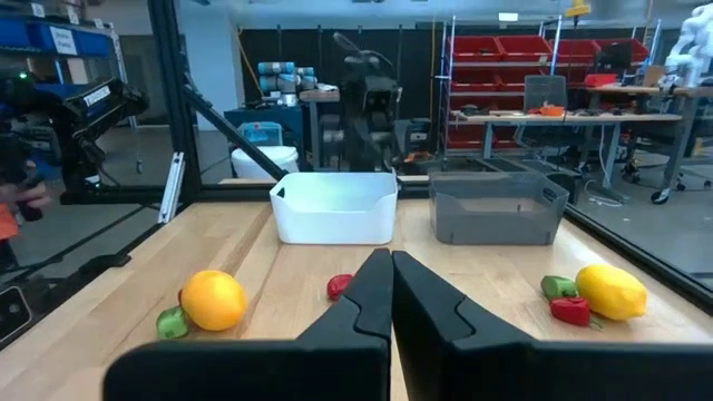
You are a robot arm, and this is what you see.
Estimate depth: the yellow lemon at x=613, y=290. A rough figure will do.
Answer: 36 centimetres.
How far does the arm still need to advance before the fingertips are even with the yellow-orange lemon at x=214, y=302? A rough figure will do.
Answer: 20 centimetres.
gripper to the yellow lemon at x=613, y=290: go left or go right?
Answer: Right.
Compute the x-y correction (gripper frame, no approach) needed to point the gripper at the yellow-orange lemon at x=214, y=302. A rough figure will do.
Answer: Left: 15 centimetres and down: 16 centimetres.
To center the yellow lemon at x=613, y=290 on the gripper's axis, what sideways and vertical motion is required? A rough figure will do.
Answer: Right: 25 centimetres and down: 15 centimetres.
